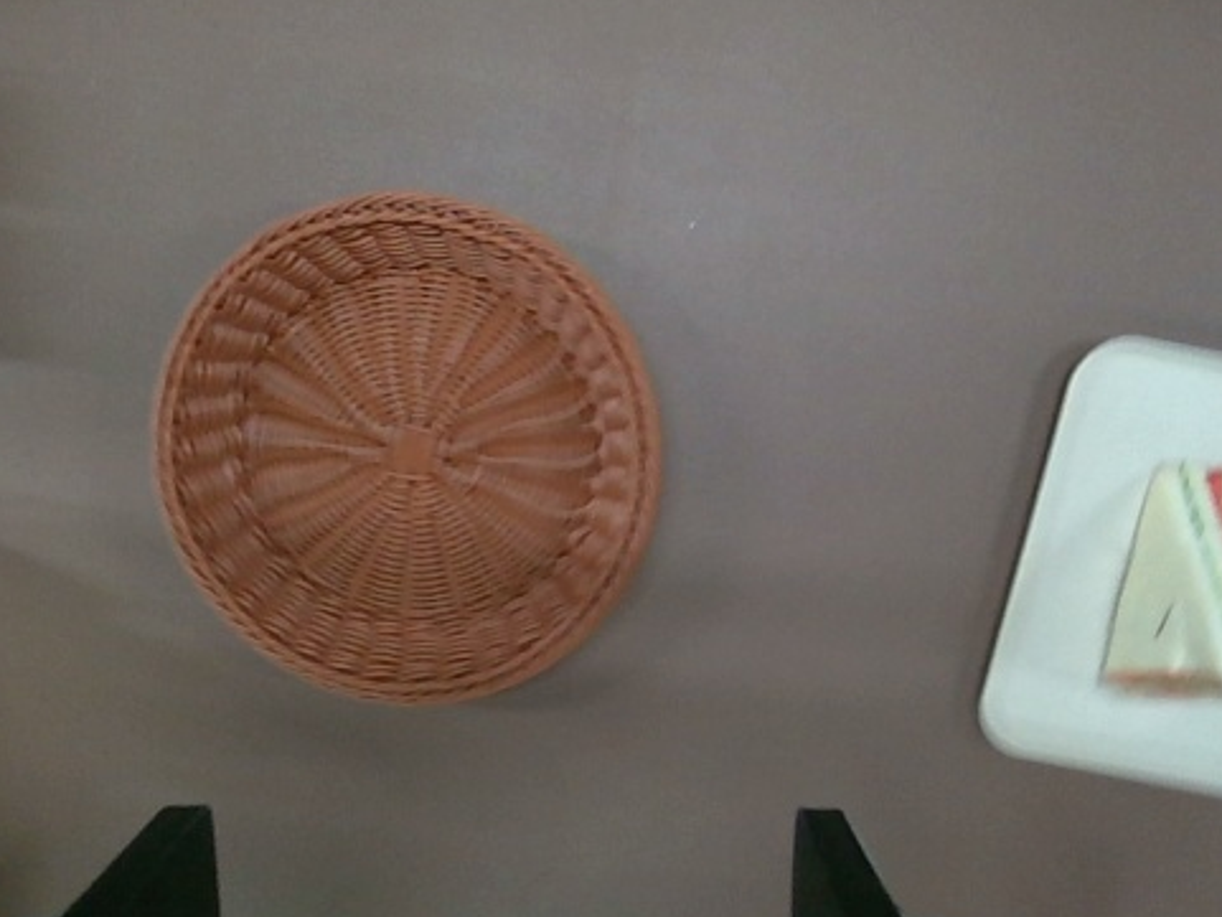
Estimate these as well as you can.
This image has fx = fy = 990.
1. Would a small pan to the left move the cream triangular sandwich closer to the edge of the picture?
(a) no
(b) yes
b
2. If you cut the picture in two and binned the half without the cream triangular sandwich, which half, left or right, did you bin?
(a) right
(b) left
b
